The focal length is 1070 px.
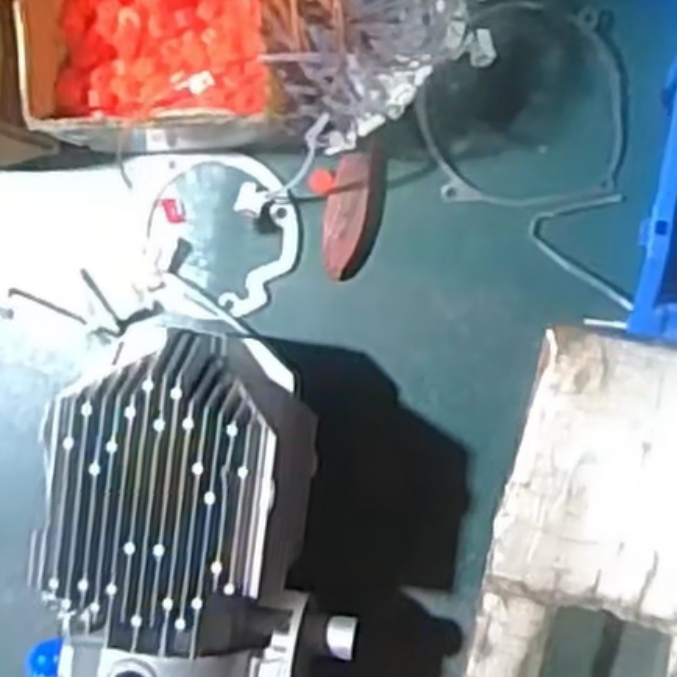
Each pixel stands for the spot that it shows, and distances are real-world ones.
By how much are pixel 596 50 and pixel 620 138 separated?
5.1 centimetres

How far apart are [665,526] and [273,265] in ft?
0.91

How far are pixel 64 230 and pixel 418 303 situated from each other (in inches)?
8.81

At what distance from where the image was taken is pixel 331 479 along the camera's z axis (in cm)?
65.9

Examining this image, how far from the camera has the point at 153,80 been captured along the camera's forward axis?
600mm

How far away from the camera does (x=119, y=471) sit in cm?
55.0

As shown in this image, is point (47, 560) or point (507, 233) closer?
point (47, 560)

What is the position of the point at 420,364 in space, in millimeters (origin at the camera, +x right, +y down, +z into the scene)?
(50, 16, 644)

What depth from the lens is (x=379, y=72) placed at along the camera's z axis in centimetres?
57.8

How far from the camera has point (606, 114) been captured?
61.3cm

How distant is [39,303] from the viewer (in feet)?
2.26

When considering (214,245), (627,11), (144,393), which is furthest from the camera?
(214,245)

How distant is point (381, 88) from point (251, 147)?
10.6 cm

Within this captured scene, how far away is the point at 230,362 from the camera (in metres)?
0.58

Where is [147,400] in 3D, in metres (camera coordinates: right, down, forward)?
(-0.096, 0.032, 0.550)

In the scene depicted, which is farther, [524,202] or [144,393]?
[524,202]

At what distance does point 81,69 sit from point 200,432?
21.5 centimetres

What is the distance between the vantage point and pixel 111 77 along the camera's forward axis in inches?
23.63

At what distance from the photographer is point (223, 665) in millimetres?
573

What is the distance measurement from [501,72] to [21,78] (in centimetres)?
26.3

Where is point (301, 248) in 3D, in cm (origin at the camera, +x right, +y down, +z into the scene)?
(-2.1, -5.3, 65.1)

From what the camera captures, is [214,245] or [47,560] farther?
[214,245]

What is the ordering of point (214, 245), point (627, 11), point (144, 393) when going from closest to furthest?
1. point (144, 393)
2. point (627, 11)
3. point (214, 245)
